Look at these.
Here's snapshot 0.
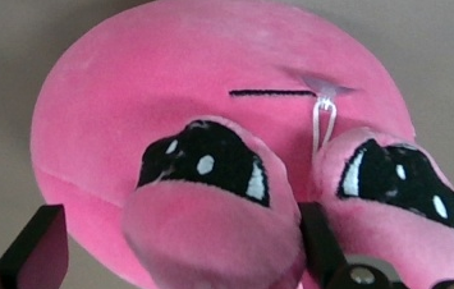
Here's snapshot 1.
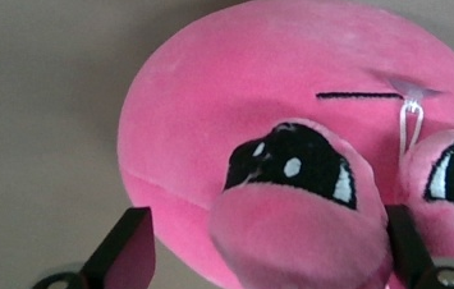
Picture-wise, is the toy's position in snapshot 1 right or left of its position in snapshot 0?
Right
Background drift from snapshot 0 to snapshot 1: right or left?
Right
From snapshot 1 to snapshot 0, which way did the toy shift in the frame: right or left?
Left
